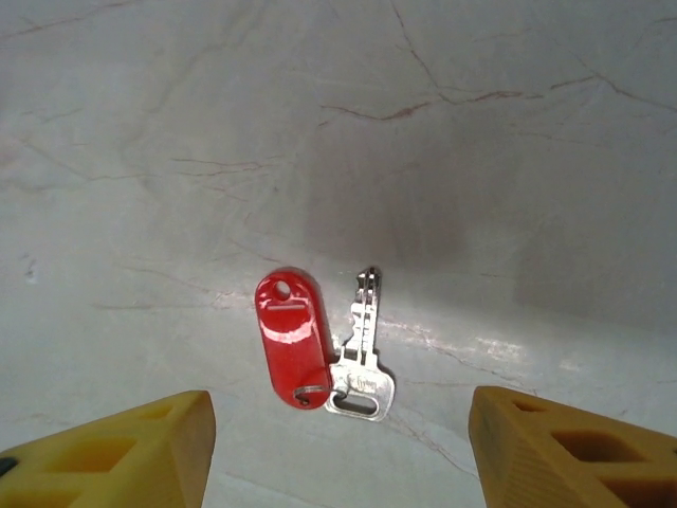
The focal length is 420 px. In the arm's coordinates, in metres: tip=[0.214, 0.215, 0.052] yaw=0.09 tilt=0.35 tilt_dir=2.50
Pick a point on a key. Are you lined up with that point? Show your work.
Key: pixel (363, 394)
Spot straight below the gripper: (373, 337)
Offset right in the picture ≈ -0.003 m
Offset up in the picture ≈ -0.021 m
Picture right, in the arm's axes = (cos(yaw), sin(yaw)) = (cos(0.09), sin(0.09)) = (0.996, 0.090)
Picture up, in the arm's axes = (-sin(yaw), cos(yaw)) = (-0.090, 0.996)
Move = offset right * picture right + offset up * picture up = -0.003 * (0.996, 0.090) + (-0.021) * (-0.090, 0.996) = (-0.001, -0.021) m
New position = tip + move = (0.214, 0.215) + (-0.001, -0.021) = (0.213, 0.194) m
Length of the move = sqrt((-0.001)^2 + (-0.021)^2) = 0.021 m
Lined up (within 0.02 m)? 0.021 >= 0.02, so no
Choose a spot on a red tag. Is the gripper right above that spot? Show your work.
Red tag: pixel (288, 301)
Spot straight below the gripper: (373, 337)
Offset right in the picture ≈ -0.027 m
Offset up in the picture ≈ 0.010 m
Picture right, in the arm's axes = (cos(yaw), sin(yaw)) = (cos(0.09), sin(0.09)) = (0.996, 0.090)
Picture up, in the arm's axes = (-sin(yaw), cos(yaw)) = (-0.090, 0.996)
Move = offset right * picture right + offset up * picture up = -0.027 * (0.996, 0.090) + 0.010 * (-0.090, 0.996) = (-0.028, 0.008) m
New position = tip + move = (0.214, 0.215) + (-0.028, 0.008) = (0.186, 0.223) m
Length of the move = sqrt((-0.028)^2 + 0.008^2) = 0.029 m
Lined up (within 0.02 m)? 0.029 >= 0.02, so no
